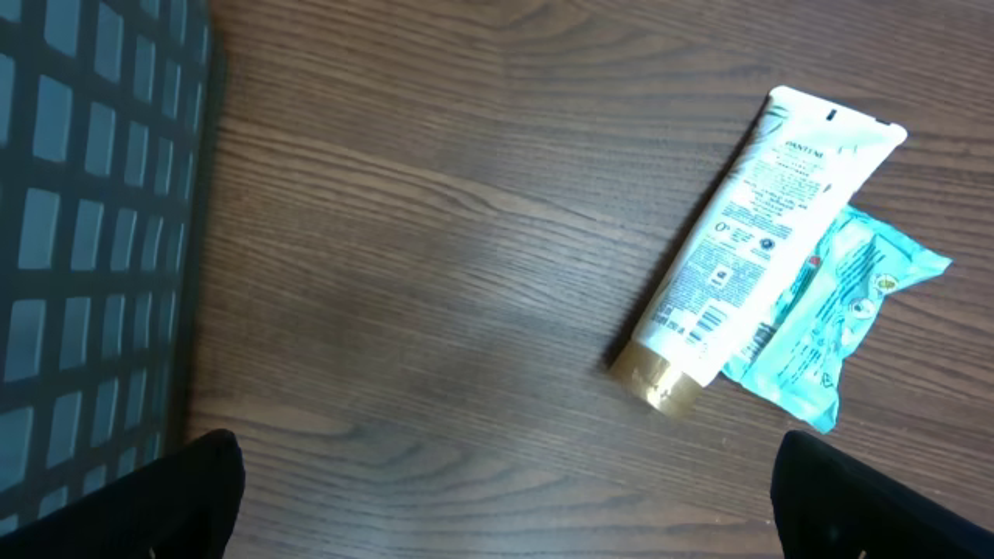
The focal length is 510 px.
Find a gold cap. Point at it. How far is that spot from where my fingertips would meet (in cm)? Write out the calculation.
Where the fingertips would meet: pixel (493, 460), depth ≈ 9.5 cm
Gold cap: pixel (643, 371), depth ≈ 27.7 cm
Forward = object depth - fingertip depth = 27.7 - 9.5 = 18.2 cm
Right of the fingertips ≈ 8.0 cm
Down from the fingertips ≈ 1.6 cm
Total distance = √(forward² + right² + down²) = √(18.2² + 8.0² + 1.6²) = 19.9 cm
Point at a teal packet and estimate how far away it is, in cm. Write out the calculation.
Position in the image: (867, 263)
Edge pixels: (774, 402), (897, 230)
Size in pixels = √((897 - 774)² + (402 - 230)²) = 211 px
Physical size ≈ 11.8 cm
Distance from the camera = focal length × physical size / size in pixels = 510 × 11.8 / 211 = 28.5 cm
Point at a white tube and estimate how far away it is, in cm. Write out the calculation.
Position in the image: (816, 149)
Edge pixels: (626, 384), (844, 107)
Size in pixels = √((844 - 626)² + (384 - 107)²) = 352 px
Physical size ≈ 20.7 cm
Distance from the camera = focal length × physical size / size in pixels = 510 × 20.7 / 352 = 30.0 cm
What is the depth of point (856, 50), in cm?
32.2
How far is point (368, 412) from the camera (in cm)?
30.9
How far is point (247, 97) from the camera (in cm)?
30.7
